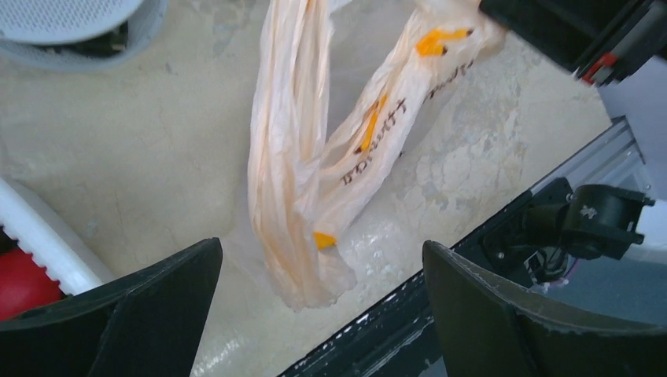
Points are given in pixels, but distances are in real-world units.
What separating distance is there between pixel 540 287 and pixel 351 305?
1.026ft

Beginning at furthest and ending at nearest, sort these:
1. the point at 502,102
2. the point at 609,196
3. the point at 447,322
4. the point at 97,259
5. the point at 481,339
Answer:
the point at 502,102
the point at 609,196
the point at 97,259
the point at 447,322
the point at 481,339

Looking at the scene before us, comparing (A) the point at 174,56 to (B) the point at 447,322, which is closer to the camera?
(B) the point at 447,322

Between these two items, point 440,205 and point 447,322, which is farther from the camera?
point 440,205

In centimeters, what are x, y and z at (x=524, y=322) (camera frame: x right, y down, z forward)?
(3.8, 2.7, 6.9)

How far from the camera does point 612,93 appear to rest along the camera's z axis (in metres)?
0.606

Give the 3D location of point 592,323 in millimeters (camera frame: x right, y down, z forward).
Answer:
(47, 24, 61)

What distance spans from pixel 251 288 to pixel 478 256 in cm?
32.1

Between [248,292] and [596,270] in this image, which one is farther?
[596,270]

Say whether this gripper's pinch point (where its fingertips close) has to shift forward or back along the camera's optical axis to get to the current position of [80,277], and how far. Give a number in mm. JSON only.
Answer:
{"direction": "forward", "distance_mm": 66}

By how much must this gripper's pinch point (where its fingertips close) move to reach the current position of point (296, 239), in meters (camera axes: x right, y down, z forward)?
(-0.018, 0.005, 0.054)

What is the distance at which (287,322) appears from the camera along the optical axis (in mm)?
401

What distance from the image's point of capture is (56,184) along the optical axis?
1.100 feet

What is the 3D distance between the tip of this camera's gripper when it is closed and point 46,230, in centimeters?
18.9

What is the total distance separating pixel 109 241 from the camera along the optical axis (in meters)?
0.347

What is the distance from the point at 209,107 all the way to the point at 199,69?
0.045 meters

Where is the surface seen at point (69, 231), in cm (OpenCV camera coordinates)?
(-25.6, 3.8, 31.7)

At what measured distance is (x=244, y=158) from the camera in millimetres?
397

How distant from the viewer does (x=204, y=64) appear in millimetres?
389

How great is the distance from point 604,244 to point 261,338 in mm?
414

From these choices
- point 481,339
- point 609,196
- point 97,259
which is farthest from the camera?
point 609,196

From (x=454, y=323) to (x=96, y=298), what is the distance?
10.1 cm

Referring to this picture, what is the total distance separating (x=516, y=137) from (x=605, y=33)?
0.362 metres

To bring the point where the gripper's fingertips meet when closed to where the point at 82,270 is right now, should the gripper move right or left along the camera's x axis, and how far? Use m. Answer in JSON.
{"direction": "left", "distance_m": 0.158}

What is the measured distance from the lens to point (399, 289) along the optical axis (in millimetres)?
449

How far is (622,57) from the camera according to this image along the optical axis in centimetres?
19.0

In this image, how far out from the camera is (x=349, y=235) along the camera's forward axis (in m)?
0.435
